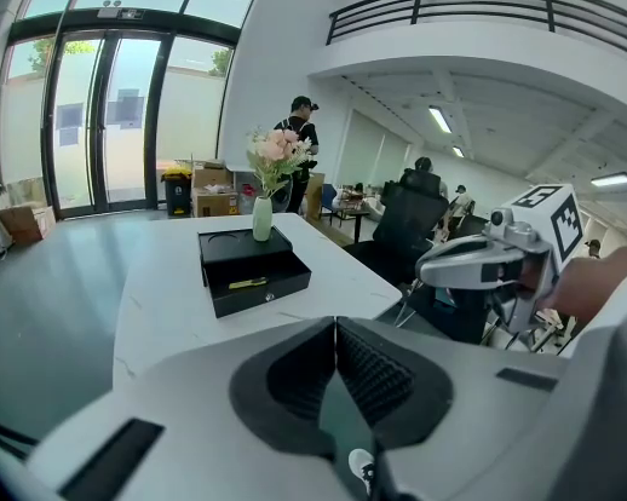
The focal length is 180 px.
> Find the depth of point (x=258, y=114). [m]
2.316 metres
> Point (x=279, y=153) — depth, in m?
0.415 metres
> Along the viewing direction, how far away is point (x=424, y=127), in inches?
151.1 inches
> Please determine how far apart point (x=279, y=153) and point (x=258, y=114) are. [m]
2.739 metres
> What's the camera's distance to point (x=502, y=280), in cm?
11.9 centimetres
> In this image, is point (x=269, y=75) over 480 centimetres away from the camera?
no
